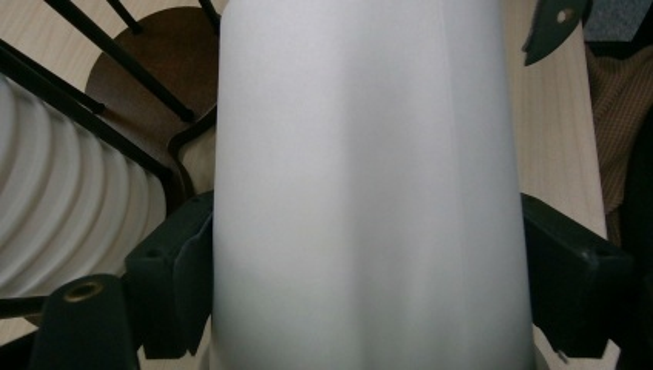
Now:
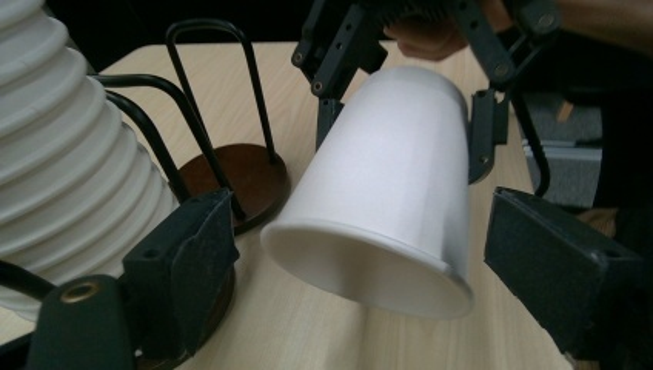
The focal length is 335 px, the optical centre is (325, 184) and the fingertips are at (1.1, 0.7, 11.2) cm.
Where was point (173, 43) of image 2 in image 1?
out of view
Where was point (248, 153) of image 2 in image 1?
[184, 22]
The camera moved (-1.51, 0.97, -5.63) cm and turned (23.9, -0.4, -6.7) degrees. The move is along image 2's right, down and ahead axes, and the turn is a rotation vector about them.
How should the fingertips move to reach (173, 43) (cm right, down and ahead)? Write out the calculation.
In image 1: out of view, so can't triangulate
Depth by eye ≈ 24.2 cm
Right of the camera ≈ -11.1 cm
Down from the camera ≈ -10.3 cm
From the fingertips = (right, down, depth) − fingertips = (-11.1, -10.3, 24.2) − (1.1, 0.7, 11.2) = (-12.2, -11.0, 13.0) cm
Between the fingers? no
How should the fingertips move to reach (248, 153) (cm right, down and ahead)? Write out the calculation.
In image 1: (184, 22)
Lens distortion: small
With the camera's turn undone = (184, 22) rotated by (-23.9, 0.4, 6.7) degrees = (212, 160)
Parallax in x = 212 − 248 = -36 px
Pixels from centre = 212 − 325 = -113 px
Depth = (focal length × move right − pixels from centre × move ahead) ÷ parallax = (335 × (-1.51) − (-113) × (-5.63)) ÷ (-36) = (-505.85 − 636.19) ÷ (-36) = -1142.04 ÷ (-36) = 31.7 cm
Right of the camera = (x − centre x) × depth ÷ focal length = (248 − 325) × 31.7 ÷ 335 = -7.3 cm
Down from the camera = (y − centre y) × depth ÷ focal length = (153 − 184) × 31.7 ÷ 335 = -2.9 cm
From the fingertips = (right, down, depth) − fingertips = (-7.3, -2.9, 31.7) − (1.1, 0.7, 11.2) = (-8.4, -3.6, 20.5) cm
Between the fingers? no
